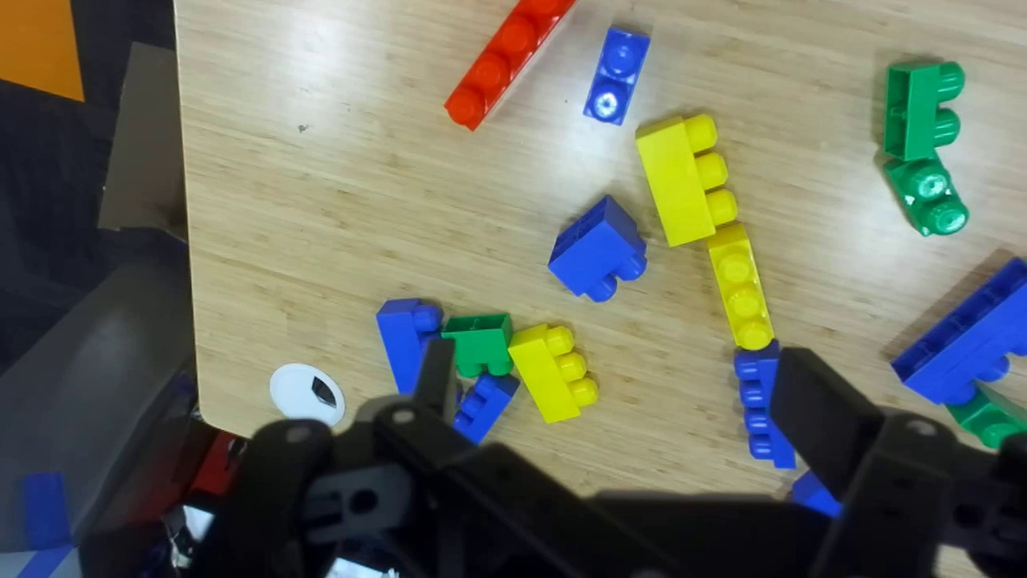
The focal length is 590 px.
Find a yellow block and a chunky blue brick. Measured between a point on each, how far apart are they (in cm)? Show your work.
Yellow block: pixel (683, 175), depth ≈ 46.0 cm
Chunky blue brick: pixel (957, 356), depth ≈ 48.1 cm
Offset across the image ≈ 27.1 cm
Depth offset = 48.1 - 46.0 = 2.1 cm
Distance = sqrt(offset across the image^2 + depth offset^2) = sqrt(27.1^2 + 2.1^2) = 27.2 cm
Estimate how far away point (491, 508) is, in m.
0.08
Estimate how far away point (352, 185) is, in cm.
56.7
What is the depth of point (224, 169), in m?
0.59
